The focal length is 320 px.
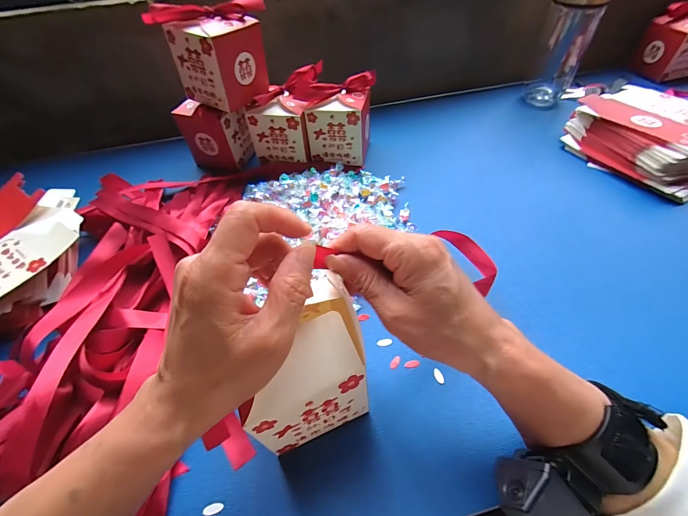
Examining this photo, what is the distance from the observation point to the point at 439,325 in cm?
17.5

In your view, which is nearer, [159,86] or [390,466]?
[390,466]

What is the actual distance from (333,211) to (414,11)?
45.4 cm

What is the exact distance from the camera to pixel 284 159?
493 mm

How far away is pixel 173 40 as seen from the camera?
1.275ft

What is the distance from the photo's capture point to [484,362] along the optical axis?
0.577 ft

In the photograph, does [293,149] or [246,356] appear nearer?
[246,356]

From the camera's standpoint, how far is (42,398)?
9.09 inches

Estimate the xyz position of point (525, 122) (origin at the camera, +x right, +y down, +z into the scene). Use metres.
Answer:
(0.334, -0.249, 0.586)

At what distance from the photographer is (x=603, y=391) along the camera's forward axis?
0.199m

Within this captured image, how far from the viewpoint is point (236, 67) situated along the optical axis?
1.306 feet

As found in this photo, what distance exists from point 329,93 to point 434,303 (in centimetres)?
37.5

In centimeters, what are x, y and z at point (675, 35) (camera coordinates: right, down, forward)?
(63.6, -42.8, 61.1)

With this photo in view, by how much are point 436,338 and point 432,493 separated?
0.129 m

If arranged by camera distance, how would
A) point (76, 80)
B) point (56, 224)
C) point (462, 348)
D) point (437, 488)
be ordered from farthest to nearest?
point (76, 80) → point (56, 224) → point (437, 488) → point (462, 348)

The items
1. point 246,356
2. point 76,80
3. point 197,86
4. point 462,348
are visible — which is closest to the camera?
point 246,356

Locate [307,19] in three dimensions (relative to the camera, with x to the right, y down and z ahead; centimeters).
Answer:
(-6.0, -39.5, 52.7)

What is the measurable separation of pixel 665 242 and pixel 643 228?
2.9 centimetres

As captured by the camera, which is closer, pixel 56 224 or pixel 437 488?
pixel 437 488

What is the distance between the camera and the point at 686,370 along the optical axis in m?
0.363

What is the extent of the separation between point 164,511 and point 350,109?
454mm

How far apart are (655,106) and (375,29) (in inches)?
18.34

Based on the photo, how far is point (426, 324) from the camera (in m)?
0.177
